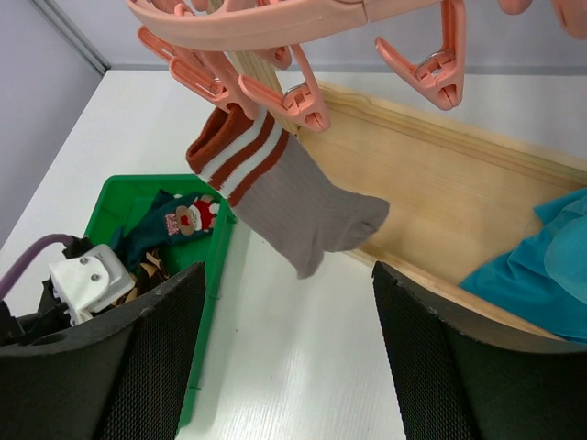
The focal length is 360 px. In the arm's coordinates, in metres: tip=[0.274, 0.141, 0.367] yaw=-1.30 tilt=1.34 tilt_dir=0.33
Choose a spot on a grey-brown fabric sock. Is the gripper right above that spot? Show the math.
Grey-brown fabric sock: pixel (251, 160)
Where the gripper would land: (360, 359)
Error right in the image ≈ -0.039 m
Error up in the image ≈ 0.099 m
Image right, in the arm's axes = (cos(yaw), sin(yaw)) = (cos(-1.30), sin(-1.30)) = (0.267, -0.964)
Image up, in the arm's axes = (-sin(yaw), cos(yaw)) = (0.964, 0.267)
Move = error right × image right + error up × image up = -0.039 × (0.267, -0.964) + 0.099 × (0.964, 0.267) = (0.085, 0.064) m
Goal = tip + move = (0.274, 0.141) + (0.085, 0.064) = (0.359, 0.205) m
Distance to move = √(0.085² + 0.064²) = 0.106 m
Lined up (within 0.02 m)? 0.106 ≥ 0.02, so no
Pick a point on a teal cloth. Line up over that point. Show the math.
Teal cloth: pixel (537, 281)
Where the gripper would land: (360, 359)
Error right in the image ≈ 0.218 m
Error up in the image ≈ 0.078 m
Image right, in the arm's axes = (cos(yaw), sin(yaw)) = (cos(-1.30), sin(-1.30)) = (0.267, -0.964)
Image up, in the arm's axes = (-sin(yaw), cos(yaw)) = (0.964, 0.267)
Move = error right × image right + error up × image up = 0.218 × (0.267, -0.964) + 0.078 × (0.964, 0.267) = (0.133, -0.189) m
Goal = tip + move = (0.274, 0.141) + (0.133, -0.189) = (0.407, -0.048) m
Distance to move = √(0.133² + (-0.189)²) = 0.231 m
Lined up before moving (within 0.02 m)? 0.231 ≥ 0.02, so no
